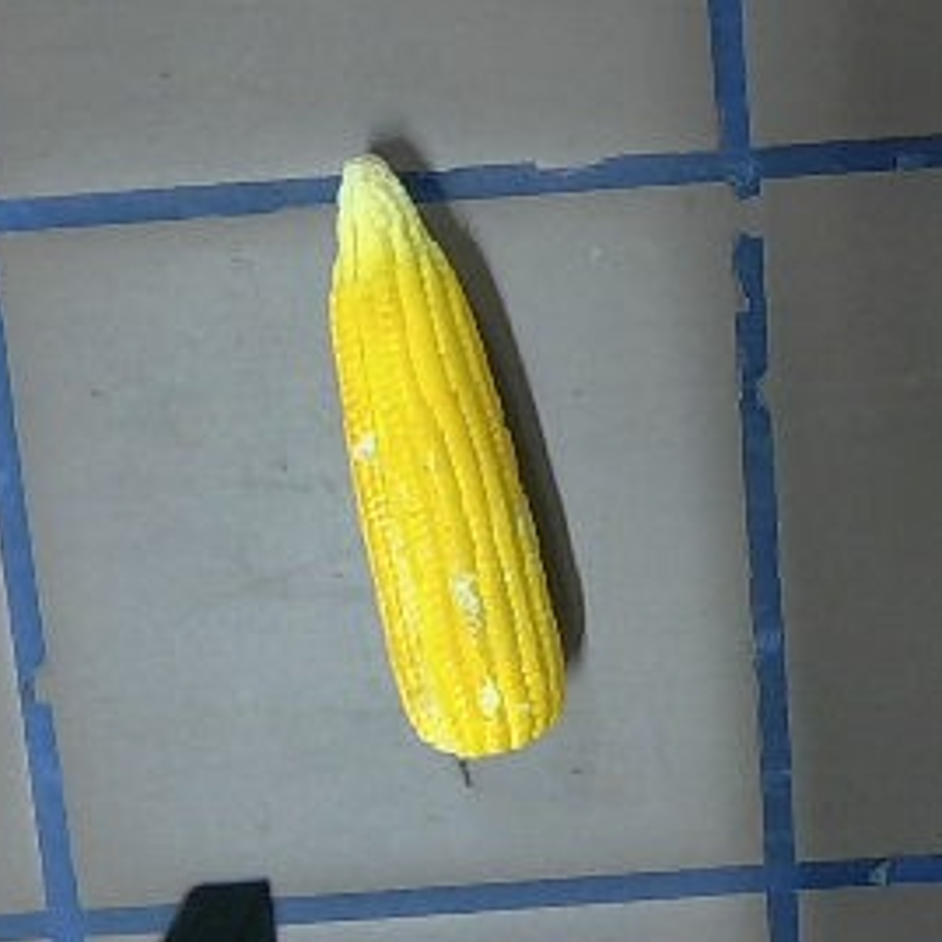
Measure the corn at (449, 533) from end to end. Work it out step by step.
Real size ~ 19.0 cm
Edge pixels: (368, 160), (497, 752)
Apparent size = sqrt((497 - 368)**2 + (752 - 160)**2) = 606 px
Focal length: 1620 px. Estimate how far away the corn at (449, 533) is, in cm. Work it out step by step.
Depth = focal length * real size / apparent size = 1620 * 19.0 / 606 = 50.8 cm
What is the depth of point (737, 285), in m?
0.509
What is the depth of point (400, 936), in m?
0.547
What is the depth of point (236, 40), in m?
0.495
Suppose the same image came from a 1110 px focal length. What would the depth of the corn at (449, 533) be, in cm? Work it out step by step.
Depth = focal length * real size / apparent size = 1110 * 19.0 / 606 = 34.8 cm
